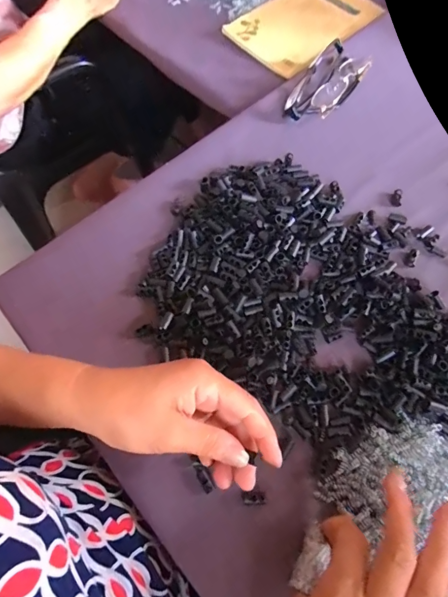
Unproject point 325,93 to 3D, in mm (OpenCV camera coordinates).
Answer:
(128, -259, 468)

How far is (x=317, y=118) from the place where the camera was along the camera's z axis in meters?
0.45

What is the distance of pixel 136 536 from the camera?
0.969 ft

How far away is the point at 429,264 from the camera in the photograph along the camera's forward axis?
1.231 ft

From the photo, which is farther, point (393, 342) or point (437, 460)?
point (393, 342)

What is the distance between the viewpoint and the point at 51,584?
190 mm

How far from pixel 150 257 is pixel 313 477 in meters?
0.26

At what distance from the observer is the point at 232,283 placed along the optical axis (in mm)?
358

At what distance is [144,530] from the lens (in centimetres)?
30.6

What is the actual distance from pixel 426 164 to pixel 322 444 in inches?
13.39

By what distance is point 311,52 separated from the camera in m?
0.53

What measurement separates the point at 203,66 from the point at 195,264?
351 mm

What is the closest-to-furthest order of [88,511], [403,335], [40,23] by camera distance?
[88,511] → [403,335] → [40,23]

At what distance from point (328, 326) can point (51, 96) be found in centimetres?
61.7

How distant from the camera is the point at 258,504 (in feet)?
0.97

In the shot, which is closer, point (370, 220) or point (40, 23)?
point (370, 220)

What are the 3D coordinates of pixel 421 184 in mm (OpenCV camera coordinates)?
(222, -129, 416)

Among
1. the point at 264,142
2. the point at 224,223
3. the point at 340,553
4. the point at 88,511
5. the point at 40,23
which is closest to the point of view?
the point at 340,553

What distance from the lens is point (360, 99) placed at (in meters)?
0.47

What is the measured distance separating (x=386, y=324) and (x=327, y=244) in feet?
0.33

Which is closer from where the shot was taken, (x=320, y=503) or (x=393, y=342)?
(x=320, y=503)

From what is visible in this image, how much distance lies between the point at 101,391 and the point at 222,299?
0.15 meters

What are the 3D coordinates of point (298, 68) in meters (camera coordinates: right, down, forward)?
(0.105, -0.323, 0.521)
